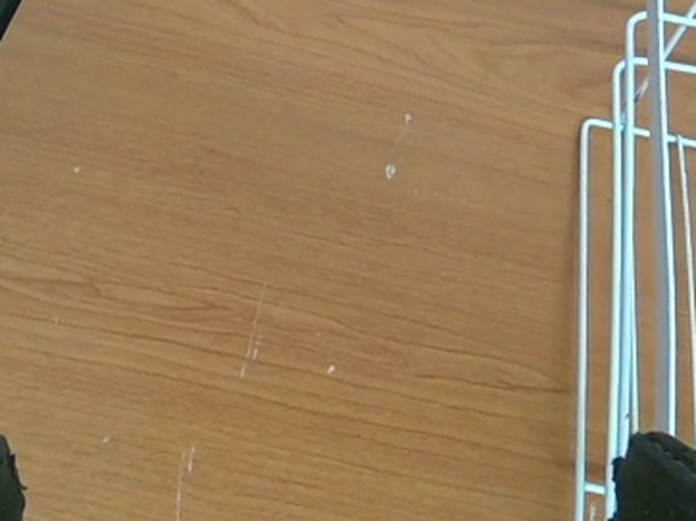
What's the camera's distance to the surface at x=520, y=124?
41.1 cm.
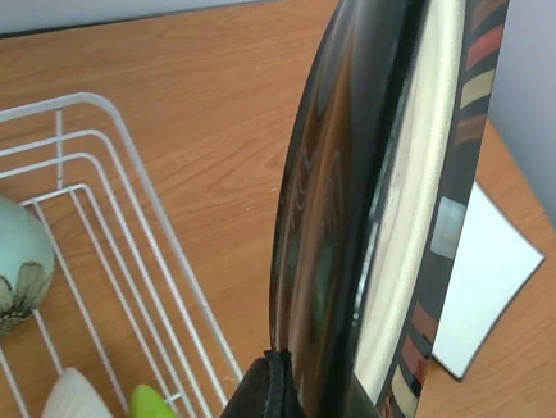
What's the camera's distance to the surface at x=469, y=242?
57.4 cm.
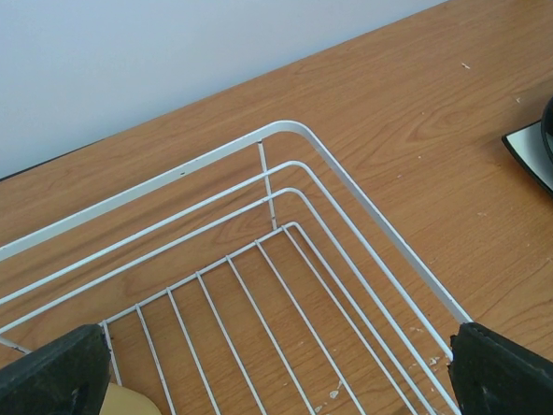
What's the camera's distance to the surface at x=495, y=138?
40.1 cm.
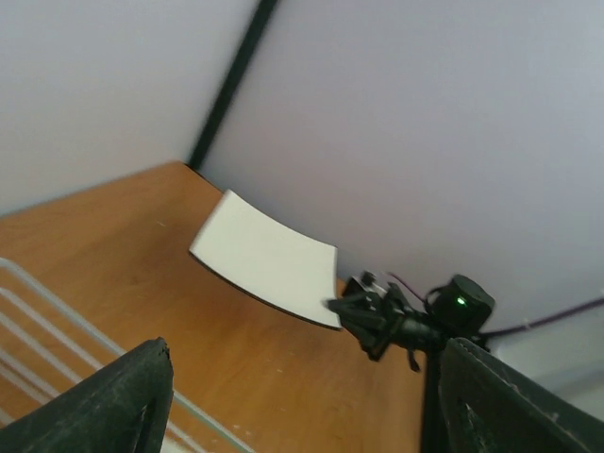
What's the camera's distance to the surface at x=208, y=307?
58.0 cm.
